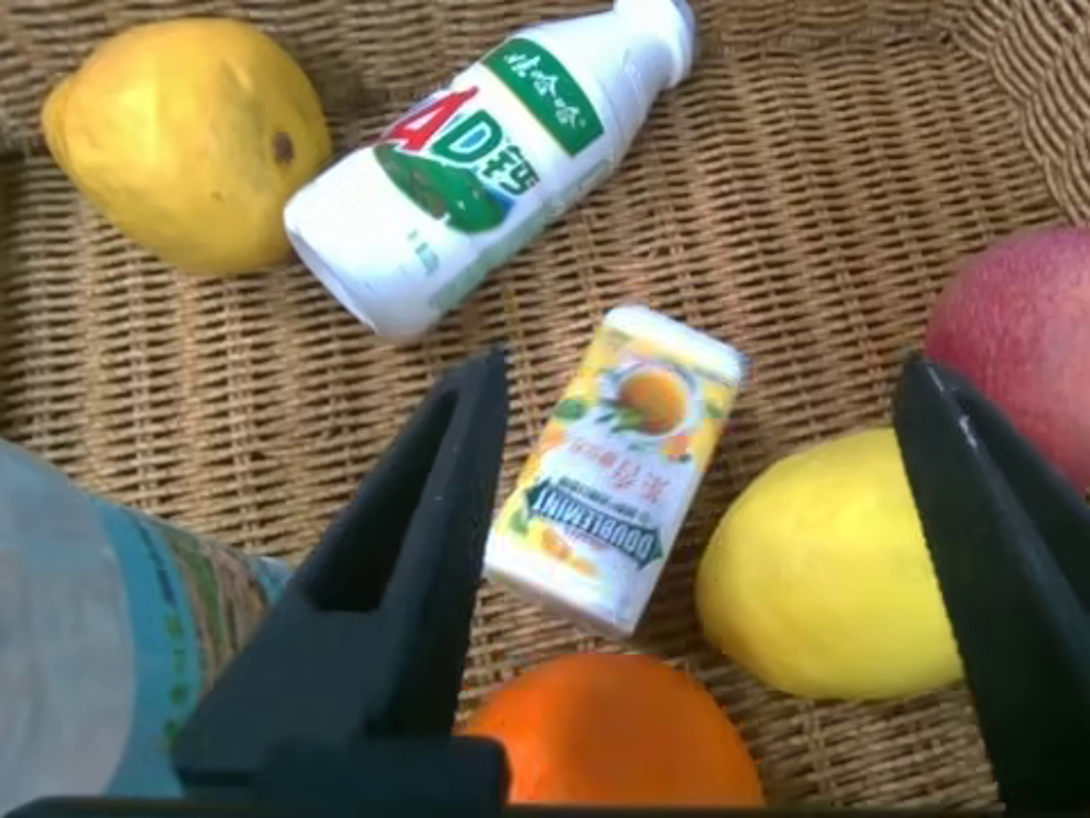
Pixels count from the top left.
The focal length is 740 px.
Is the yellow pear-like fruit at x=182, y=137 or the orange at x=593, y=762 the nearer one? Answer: The orange
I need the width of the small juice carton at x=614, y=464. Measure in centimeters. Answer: 4.0 centimeters
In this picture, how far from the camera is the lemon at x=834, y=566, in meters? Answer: 0.164 meters
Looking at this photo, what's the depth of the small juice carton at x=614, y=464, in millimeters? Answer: 184 millimeters
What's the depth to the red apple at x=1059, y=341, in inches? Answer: 7.2 inches
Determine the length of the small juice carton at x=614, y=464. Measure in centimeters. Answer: 8.1 centimeters
